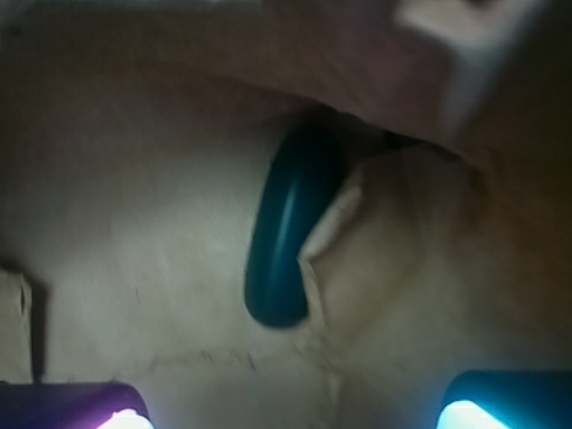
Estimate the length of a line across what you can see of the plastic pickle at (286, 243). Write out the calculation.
Real size ≈ 7.3 cm
Edge pixels: (264, 324), (319, 126)
Size in the image = √((319 - 264)² + (324 - 126)²) = 205 px
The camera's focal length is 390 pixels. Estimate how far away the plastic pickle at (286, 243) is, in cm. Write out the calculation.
Distance = focal length × real size / size in the image = 390 × 7.3 / 205 = 13.9 cm
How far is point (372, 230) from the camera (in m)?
0.14
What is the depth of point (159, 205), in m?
0.14
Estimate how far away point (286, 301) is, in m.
0.14
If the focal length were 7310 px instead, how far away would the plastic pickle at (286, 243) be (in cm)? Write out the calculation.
Distance = focal length × real size / size in the image = 7310 × 7.3 / 205 = 260.3 cm
